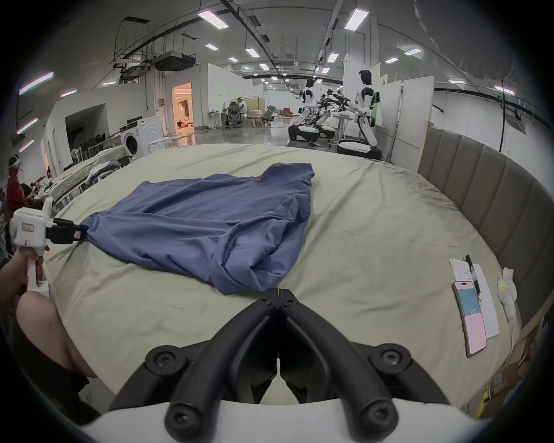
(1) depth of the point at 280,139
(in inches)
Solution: about 158.7 inches
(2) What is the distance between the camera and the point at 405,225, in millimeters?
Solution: about 338 millimeters
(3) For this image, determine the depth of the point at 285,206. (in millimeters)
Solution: about 342 millimeters
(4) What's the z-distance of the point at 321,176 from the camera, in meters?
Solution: about 0.547 meters
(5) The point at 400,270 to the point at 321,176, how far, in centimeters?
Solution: about 40.5 centimeters
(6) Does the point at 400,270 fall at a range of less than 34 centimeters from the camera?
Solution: yes
